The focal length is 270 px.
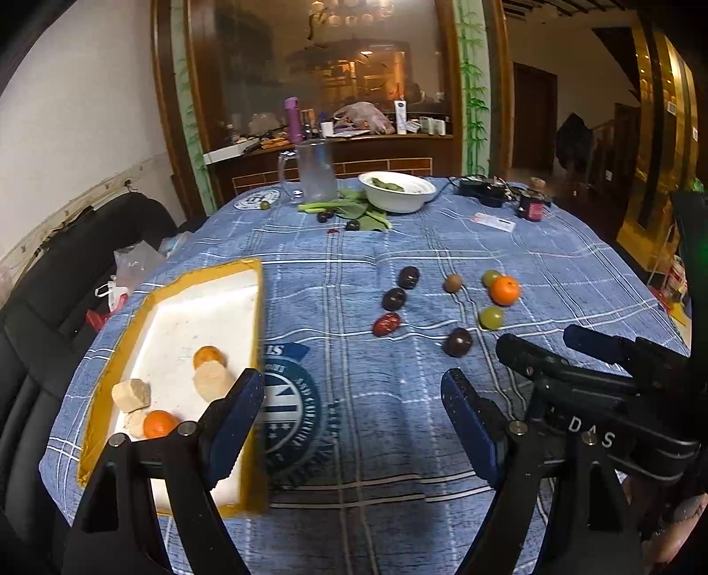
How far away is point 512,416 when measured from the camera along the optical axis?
0.585ft

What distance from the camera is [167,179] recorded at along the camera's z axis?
1.32 m

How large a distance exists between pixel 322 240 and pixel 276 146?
0.94m

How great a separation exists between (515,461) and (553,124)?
5228mm

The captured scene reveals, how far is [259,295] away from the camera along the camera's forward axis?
267 mm

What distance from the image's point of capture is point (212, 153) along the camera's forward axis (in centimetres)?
105.6

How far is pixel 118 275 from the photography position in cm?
58.5

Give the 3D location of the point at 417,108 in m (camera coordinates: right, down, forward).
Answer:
(0.316, -0.925, 1.062)

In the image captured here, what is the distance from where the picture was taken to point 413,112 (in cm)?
107.6

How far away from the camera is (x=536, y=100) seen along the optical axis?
9.040 feet

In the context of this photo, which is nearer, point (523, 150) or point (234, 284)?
point (234, 284)

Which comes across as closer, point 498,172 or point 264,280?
point 264,280

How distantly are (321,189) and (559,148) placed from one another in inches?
134.36

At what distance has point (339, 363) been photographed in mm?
234

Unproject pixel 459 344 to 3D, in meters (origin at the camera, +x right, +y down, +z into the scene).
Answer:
(0.097, 0.042, 0.230)

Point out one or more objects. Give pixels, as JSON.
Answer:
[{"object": "yellow-rimmed foam tray", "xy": [248, 319]}]

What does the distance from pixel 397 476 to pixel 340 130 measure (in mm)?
1345

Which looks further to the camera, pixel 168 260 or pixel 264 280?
pixel 168 260
